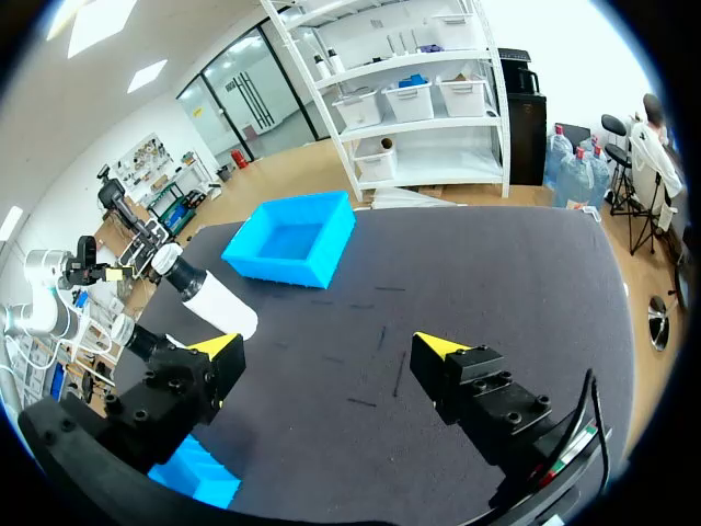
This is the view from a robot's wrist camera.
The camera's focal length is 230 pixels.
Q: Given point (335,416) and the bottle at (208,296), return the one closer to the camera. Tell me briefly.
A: Point (335,416) is closer to the camera.
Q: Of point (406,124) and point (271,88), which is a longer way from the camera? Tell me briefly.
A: Point (271,88), I'd say.
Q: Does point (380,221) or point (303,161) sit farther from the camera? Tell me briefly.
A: I think point (303,161).
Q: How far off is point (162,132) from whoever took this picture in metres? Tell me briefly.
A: Its depth is about 3.06 metres.
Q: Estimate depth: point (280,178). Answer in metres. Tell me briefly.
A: Maybe 2.91 metres.
